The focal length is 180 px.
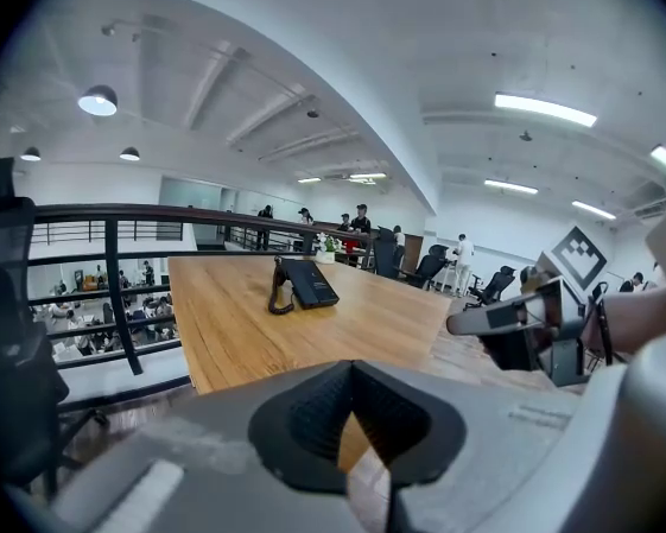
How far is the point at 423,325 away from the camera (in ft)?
1.69

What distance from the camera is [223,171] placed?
4.84 meters

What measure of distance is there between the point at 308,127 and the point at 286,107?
820mm

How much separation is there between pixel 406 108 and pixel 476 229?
363.3 cm

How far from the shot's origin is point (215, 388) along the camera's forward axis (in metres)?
0.20

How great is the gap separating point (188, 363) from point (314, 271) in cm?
43.7

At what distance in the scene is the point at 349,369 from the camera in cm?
9.5

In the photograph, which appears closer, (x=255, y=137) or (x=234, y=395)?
(x=234, y=395)

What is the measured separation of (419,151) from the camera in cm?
273.2

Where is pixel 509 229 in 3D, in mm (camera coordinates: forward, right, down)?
(3427, 4587, -981)

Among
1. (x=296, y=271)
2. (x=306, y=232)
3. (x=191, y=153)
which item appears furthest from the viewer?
(x=191, y=153)

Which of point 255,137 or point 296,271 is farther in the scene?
point 255,137

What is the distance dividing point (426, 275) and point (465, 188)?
383.4cm

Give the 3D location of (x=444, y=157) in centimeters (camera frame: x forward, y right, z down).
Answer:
(348.3, 265.0, -265.6)

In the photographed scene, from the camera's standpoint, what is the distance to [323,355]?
0.33 meters

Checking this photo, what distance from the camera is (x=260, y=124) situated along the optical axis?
3.55m

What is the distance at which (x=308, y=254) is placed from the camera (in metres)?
1.46

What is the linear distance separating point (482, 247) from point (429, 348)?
16.828ft

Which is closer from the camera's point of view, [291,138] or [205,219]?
[205,219]

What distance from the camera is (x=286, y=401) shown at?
2.42 inches

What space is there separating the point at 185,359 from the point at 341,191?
6.24m

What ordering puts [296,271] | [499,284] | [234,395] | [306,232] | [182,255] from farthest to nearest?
1. [499,284]
2. [306,232]
3. [182,255]
4. [296,271]
5. [234,395]

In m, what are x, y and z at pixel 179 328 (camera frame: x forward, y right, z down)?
(0.294, -0.311, 0.123)
